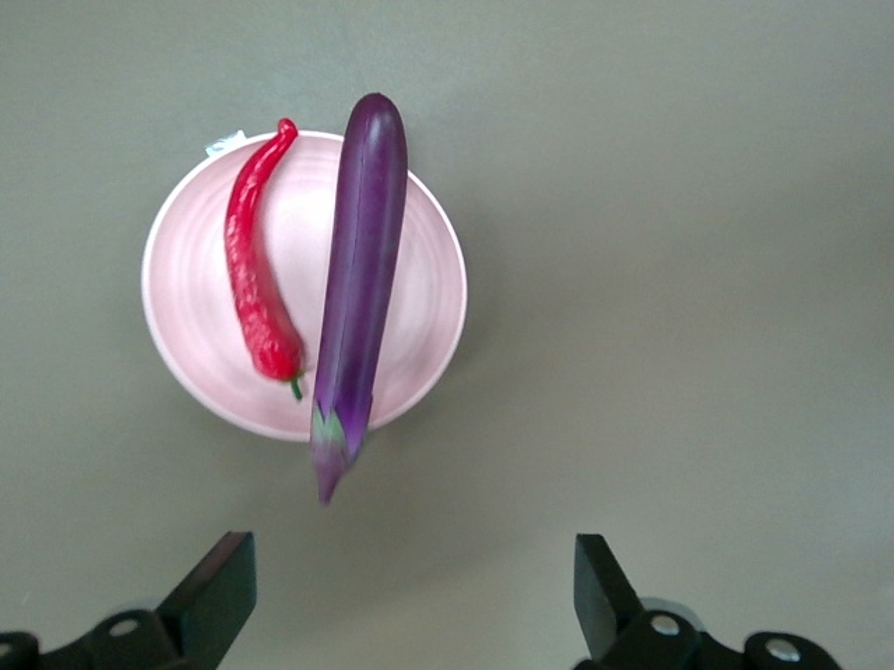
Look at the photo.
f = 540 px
What's the left-right, up-down, front-back correction to get the jaws on the plate at pixel (187, 300)? Tell me briefly. To get to the plate at pixel (187, 300): 15.6 centimeters left, 7.2 centimeters up and 18.1 centimeters forward.
For the fingertips, which is closer: the chili at pixel (252, 265) or the eggplant at pixel (361, 271)? Tell me briefly. My pick is the eggplant.
